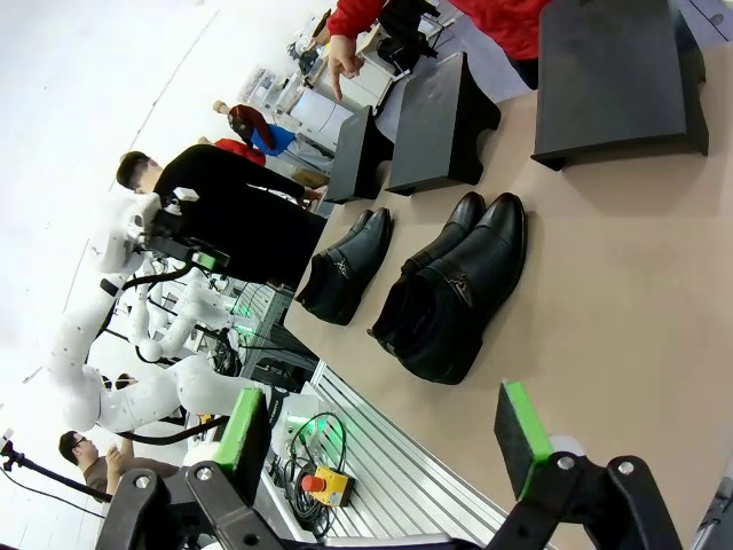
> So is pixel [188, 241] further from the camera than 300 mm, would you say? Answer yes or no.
Yes
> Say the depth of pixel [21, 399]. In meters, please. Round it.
3.36 m
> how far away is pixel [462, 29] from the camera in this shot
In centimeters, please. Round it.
325 cm
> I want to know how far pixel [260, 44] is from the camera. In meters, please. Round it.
5.00 m
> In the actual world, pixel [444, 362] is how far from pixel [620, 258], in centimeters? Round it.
24 cm
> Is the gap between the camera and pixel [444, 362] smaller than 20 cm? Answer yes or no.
No
